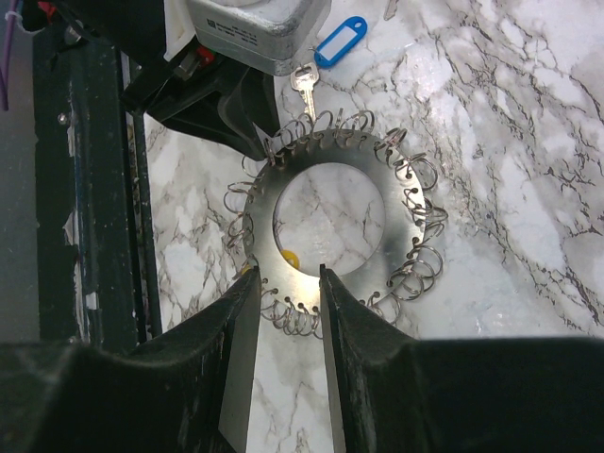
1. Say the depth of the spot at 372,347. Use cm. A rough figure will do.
I'd say 7 cm.
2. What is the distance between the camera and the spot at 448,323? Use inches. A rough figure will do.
Approximately 9 in.
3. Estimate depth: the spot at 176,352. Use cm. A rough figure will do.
About 7 cm.
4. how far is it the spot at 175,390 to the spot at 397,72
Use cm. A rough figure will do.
It comes to 27 cm.
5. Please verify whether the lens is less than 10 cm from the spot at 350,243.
No.
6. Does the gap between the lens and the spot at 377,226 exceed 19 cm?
Yes.
